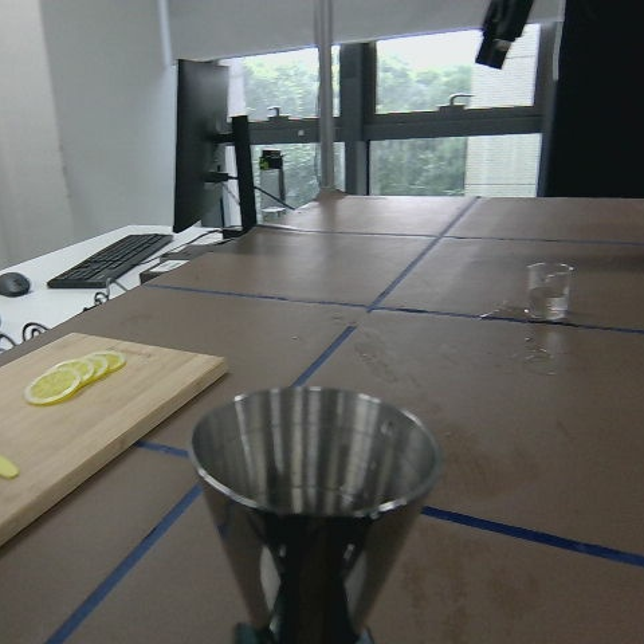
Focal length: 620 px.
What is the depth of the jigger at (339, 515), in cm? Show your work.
True span ≈ 6.8 cm
Endpoints: (212, 515), (417, 515)
Apparent span = 417 - 212 = 205 px
Distance = focal length × true span / apparent span = 620 × 6.8 / 205 = 20.6 cm
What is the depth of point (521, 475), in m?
0.480
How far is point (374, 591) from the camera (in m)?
0.213
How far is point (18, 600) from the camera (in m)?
0.403
